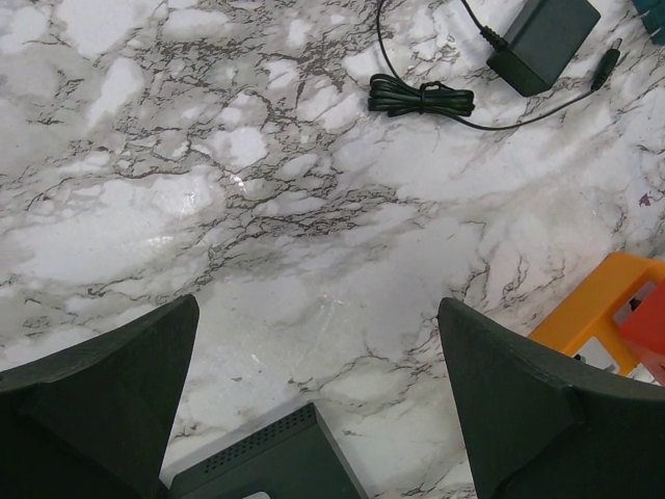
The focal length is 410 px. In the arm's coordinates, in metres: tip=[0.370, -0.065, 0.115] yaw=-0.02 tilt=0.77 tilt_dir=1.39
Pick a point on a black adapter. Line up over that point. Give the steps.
Black adapter: pixel (551, 30)
Spot straight below the gripper: (299, 267)
Error right in the picture ~ 0.136 m
Error up in the picture ~ 0.133 m
Picture right, in the arm's axes = (cos(yaw), sin(yaw)) = (cos(-0.02), sin(-0.02)) = (1.000, -0.020)
Picture up, in the arm's axes = (-sin(yaw), cos(yaw)) = (0.020, 1.000)
Move = error right * picture right + error up * picture up = 0.136 * (1.000, -0.020) + 0.133 * (0.020, 1.000) = (0.139, 0.130) m
Goal = tip + move = (0.370, -0.065) + (0.139, 0.130) = (0.509, 0.065) m
Length of the move = sqrt(0.139**2 + 0.130**2) = 0.190 m
Lined up already (within 0.02 m)? 0.190 >= 0.02, so no
